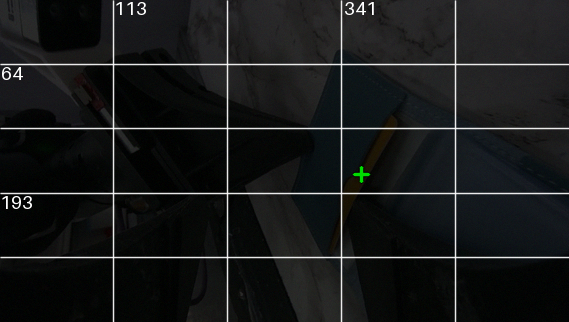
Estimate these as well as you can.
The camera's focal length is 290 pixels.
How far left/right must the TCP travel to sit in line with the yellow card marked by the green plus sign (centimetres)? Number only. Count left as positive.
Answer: -4.0
